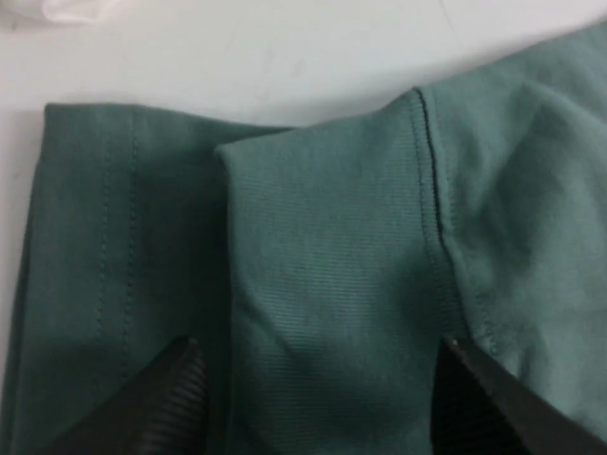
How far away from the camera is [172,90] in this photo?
14.5cm

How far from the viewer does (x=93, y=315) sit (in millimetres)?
120

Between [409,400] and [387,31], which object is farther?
[387,31]

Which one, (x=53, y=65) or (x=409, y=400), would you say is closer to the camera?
(x=409, y=400)

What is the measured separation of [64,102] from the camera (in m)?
0.140

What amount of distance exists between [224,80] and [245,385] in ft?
0.255

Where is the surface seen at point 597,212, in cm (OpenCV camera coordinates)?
(6.8, -0.3, 13.1)

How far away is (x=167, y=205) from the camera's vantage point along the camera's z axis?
13.2cm

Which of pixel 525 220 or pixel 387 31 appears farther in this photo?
pixel 387 31

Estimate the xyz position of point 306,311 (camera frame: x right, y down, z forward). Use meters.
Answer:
(0.001, 0.017, 0.117)

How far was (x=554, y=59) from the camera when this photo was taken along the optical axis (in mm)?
154

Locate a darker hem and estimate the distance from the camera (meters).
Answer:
(95, 222), 0.127 meters

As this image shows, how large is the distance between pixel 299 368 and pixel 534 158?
74mm

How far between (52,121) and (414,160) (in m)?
0.086

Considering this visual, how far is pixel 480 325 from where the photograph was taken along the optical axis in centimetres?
11.9

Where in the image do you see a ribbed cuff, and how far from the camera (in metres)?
(334,240), 0.123 metres

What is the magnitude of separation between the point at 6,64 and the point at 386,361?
0.377 feet

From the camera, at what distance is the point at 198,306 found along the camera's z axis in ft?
0.413

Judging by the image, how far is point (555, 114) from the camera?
14.1cm
